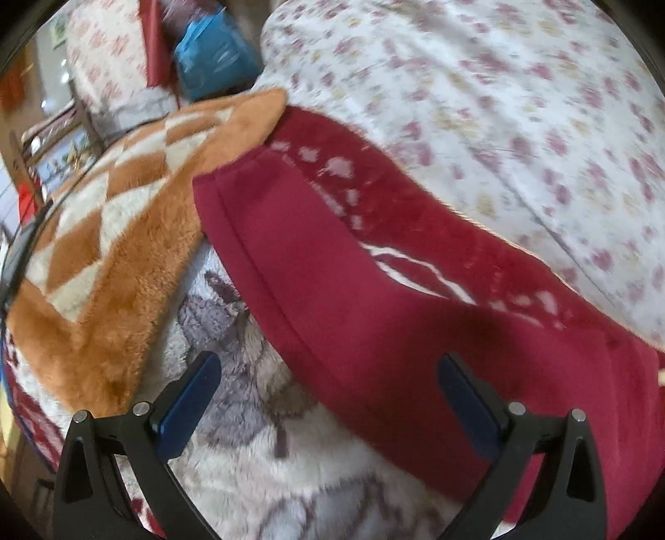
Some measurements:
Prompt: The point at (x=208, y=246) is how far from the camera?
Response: 0.166 m or so.

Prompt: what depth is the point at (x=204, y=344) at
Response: Estimated at 0.151 m.

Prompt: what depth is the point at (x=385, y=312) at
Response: That's 0.179 m.

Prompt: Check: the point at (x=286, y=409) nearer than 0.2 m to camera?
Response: yep

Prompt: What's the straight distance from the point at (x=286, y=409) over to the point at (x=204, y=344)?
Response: Just about 0.070 m.

